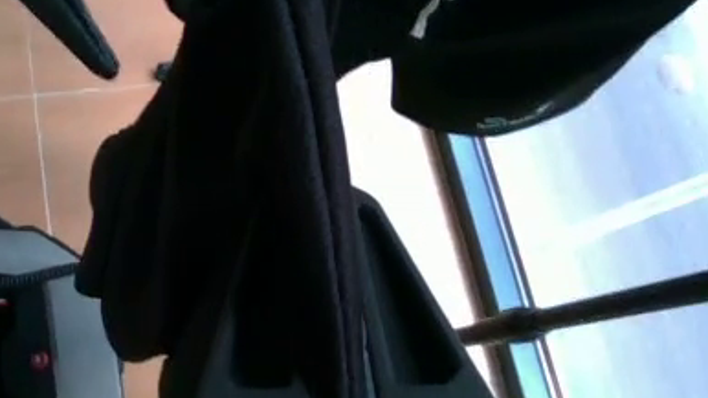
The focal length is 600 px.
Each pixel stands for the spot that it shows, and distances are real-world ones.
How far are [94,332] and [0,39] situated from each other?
0.716 metres

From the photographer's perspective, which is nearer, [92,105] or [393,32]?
[393,32]

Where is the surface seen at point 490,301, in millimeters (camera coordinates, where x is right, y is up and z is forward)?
(301, -233, 1369)

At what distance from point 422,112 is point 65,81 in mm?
826

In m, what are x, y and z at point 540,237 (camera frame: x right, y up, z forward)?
(0.415, -0.090, 1.407)

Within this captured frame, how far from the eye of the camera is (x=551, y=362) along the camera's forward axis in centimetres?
141.9

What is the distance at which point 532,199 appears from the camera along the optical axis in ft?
4.665

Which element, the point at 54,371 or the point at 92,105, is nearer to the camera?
the point at 54,371

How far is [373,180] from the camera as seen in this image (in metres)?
1.408

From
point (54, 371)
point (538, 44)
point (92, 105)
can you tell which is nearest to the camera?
point (538, 44)

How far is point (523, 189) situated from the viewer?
56.19 inches

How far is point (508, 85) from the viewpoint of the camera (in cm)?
68.1

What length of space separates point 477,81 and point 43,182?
892 mm

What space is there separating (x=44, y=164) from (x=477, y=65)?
904 mm

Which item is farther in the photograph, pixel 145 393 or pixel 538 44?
pixel 145 393

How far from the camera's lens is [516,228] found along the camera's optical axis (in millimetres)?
1411

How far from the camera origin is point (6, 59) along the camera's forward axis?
3.876ft

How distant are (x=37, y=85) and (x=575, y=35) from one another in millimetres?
1064

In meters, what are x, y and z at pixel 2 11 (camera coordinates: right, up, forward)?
(-0.764, 0.411, 1.208)

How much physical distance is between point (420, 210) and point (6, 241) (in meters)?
0.892

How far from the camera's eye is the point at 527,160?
1.433 meters

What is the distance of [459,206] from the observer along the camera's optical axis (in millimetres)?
1408

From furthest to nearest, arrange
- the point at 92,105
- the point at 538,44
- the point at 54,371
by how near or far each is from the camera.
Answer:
the point at 92,105
the point at 54,371
the point at 538,44
